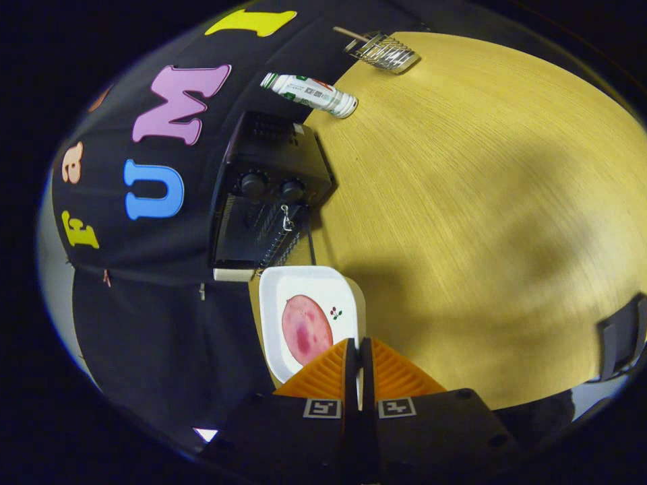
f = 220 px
The wooden desk @ (x=498, y=222) sits 5.8 inches from the camera.
The depth of pixel (x=197, y=322) exceeds that of pixel (x=290, y=102) by 9.6 inches.
The white bottle @ (x=311, y=93) lies at roughly 12.1 inches from the camera.
The depth of pixel (x=197, y=150) minus the depth of the black toaster oven @ (x=265, y=195) comes out to 11.8 inches.
From the viewpoint of this photo, pixel (x=237, y=147) is 10.9 inches away.
Pixel (x=195, y=234) appears at a camera distance of 36.9 inches.
The Euclidean distance from the wooden desk @ (x=498, y=222) to the white bottle @ (x=311, y=93) measures 14.8 inches.
